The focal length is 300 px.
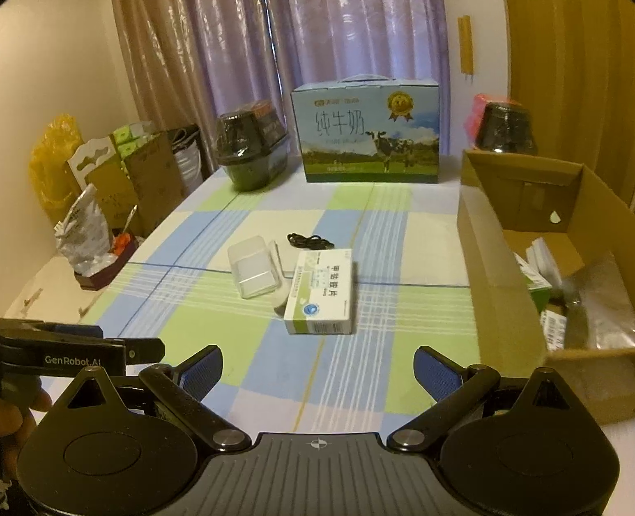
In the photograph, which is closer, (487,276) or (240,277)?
(487,276)

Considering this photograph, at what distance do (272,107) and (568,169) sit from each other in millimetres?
593

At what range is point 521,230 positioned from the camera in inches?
16.27

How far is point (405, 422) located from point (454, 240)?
28.4 centimetres

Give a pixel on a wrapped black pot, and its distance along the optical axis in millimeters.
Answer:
(249, 149), 575 millimeters

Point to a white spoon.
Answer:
[282,296]

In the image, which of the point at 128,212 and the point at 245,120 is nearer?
the point at 245,120

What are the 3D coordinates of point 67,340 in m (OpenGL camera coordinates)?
(-0.140, -0.043, -0.125)

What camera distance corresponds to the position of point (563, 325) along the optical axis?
23.5 centimetres

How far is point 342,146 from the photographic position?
56.8 cm

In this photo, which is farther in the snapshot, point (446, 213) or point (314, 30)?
point (314, 30)

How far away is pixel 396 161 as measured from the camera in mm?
559

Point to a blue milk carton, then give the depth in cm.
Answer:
(366, 132), 53.8 cm

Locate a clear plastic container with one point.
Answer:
(255,266)

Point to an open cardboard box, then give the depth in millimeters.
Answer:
[499, 287], 225 millimeters

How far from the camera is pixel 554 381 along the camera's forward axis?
65 mm

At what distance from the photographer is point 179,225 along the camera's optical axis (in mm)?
585

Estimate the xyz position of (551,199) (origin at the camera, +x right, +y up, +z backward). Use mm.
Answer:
(358, 95, -366)

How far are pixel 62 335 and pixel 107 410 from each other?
0.123 metres

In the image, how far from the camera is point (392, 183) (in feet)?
1.930

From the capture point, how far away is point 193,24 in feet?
3.897

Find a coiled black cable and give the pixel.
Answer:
[309, 240]

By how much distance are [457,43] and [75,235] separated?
5.442 ft
